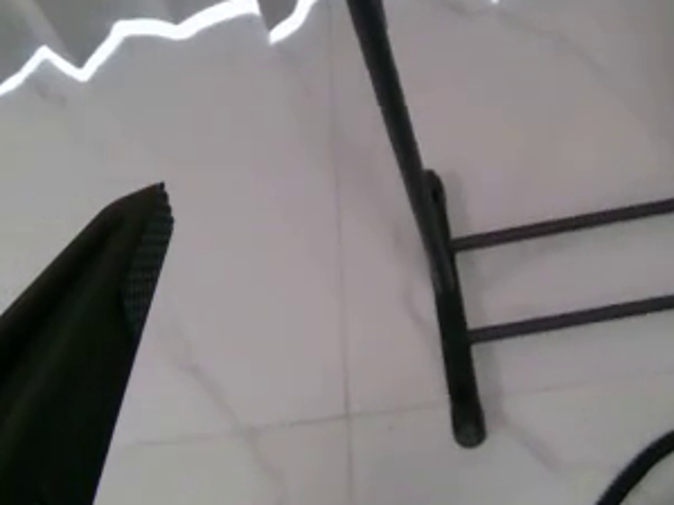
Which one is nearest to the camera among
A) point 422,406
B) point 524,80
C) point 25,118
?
point 422,406

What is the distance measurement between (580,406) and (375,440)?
259 mm

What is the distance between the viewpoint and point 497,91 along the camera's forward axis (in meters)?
1.170

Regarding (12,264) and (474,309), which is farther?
(12,264)

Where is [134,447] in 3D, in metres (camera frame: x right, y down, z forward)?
(-0.268, 0.259, 1.004)

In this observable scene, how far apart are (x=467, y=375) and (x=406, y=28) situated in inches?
25.80

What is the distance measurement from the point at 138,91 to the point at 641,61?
34.48 inches

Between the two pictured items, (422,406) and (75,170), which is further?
(75,170)

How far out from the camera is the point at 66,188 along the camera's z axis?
1275mm

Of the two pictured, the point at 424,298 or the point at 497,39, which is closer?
the point at 424,298

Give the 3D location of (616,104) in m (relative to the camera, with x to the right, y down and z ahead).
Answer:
(0.434, -0.230, 1.104)

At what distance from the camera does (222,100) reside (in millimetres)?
1294

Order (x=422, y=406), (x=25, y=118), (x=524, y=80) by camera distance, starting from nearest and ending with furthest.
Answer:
(x=422, y=406) → (x=524, y=80) → (x=25, y=118)

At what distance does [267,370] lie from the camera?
1.019 meters

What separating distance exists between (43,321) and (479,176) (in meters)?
0.984

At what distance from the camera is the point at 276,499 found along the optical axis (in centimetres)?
92.7

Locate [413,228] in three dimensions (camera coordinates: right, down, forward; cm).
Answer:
(11.4, -3.6, 107.7)

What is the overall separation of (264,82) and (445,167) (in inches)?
14.99

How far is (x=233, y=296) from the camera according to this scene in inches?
42.97

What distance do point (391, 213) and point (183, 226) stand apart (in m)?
0.329

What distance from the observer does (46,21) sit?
136.1 centimetres

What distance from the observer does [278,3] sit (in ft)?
4.358

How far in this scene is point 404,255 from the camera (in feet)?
3.476
